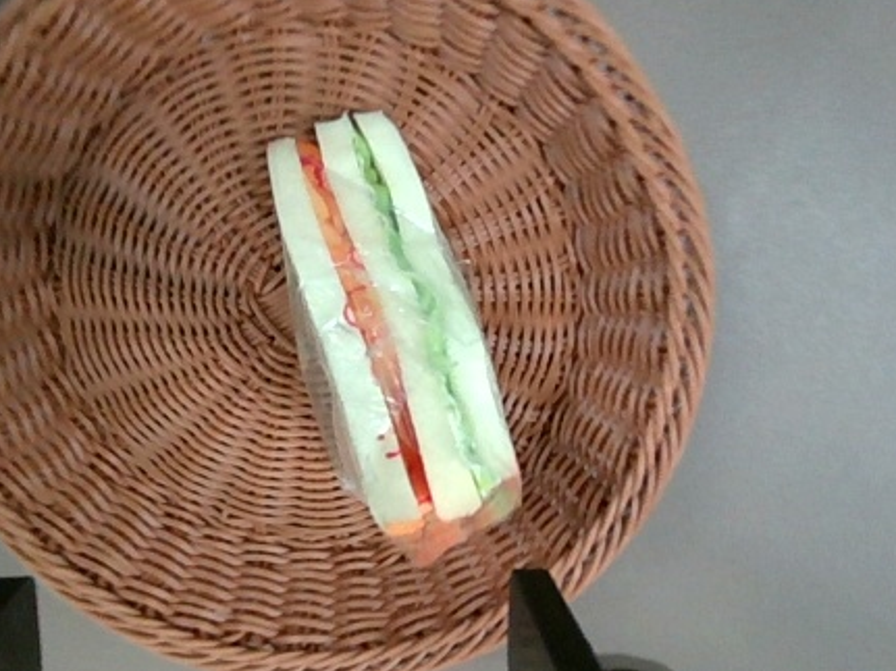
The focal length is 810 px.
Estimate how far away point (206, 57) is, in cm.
30.9
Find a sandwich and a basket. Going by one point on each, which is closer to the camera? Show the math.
Sandwich: pixel (420, 439), depth ≈ 22.4 cm
Basket: pixel (98, 314), depth ≈ 33.8 cm
Comparison: 22.4 < 33.8
Closer to the camera: sandwich
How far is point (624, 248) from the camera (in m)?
0.29
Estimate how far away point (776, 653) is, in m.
0.36
